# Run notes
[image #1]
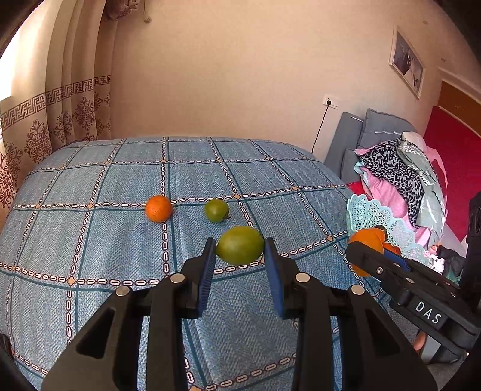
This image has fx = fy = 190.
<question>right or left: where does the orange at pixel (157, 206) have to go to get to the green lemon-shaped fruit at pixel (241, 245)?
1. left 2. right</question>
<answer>2</answer>
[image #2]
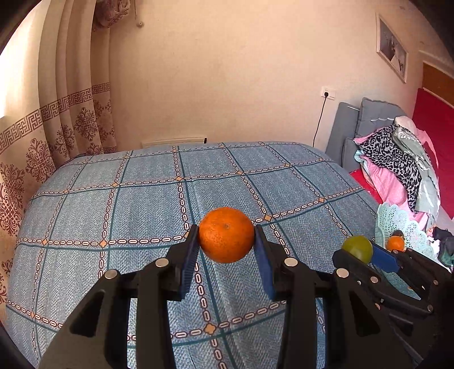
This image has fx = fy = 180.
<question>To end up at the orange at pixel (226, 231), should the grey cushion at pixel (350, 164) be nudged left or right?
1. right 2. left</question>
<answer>2</answer>
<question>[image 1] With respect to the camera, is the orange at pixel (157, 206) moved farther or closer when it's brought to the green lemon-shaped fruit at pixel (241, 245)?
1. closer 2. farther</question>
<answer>1</answer>
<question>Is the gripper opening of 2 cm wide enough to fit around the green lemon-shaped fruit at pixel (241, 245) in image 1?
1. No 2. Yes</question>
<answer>1</answer>
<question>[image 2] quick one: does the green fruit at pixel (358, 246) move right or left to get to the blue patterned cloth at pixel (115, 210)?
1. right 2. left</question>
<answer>2</answer>
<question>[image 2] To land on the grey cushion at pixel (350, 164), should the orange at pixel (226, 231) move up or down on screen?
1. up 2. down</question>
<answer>1</answer>
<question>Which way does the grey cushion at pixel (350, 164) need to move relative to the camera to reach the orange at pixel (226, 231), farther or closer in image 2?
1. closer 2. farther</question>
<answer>1</answer>
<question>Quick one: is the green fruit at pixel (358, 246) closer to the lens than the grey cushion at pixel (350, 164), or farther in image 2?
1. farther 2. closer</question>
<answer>2</answer>
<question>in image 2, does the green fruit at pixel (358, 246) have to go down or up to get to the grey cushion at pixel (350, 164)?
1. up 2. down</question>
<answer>1</answer>
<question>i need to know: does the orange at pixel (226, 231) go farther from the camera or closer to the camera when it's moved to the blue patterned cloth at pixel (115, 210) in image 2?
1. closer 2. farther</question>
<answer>2</answer>
